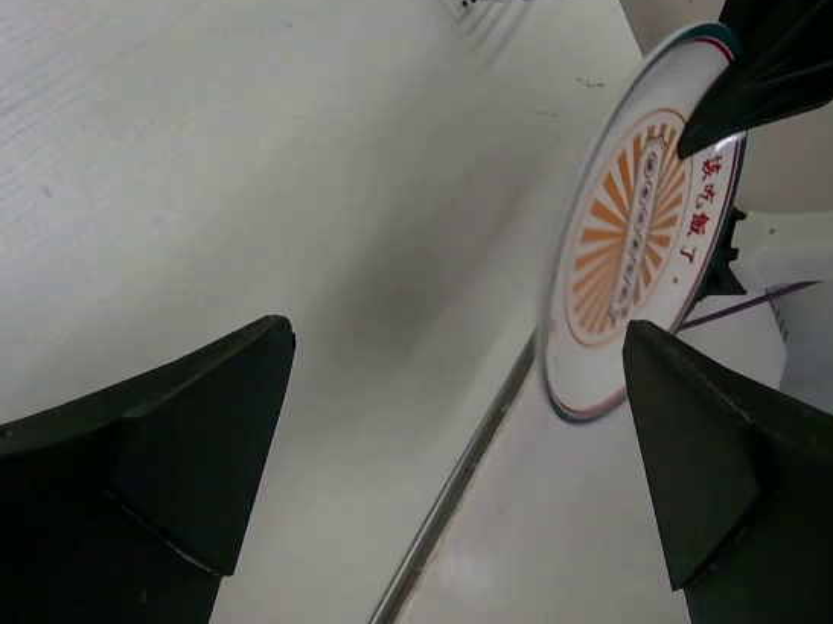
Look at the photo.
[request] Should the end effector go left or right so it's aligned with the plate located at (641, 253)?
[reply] right
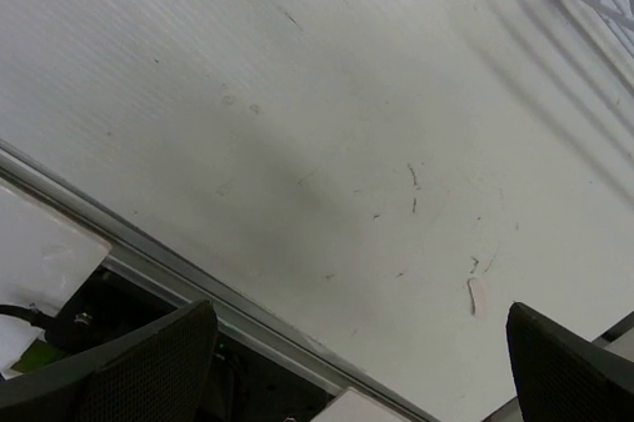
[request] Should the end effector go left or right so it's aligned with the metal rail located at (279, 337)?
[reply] left
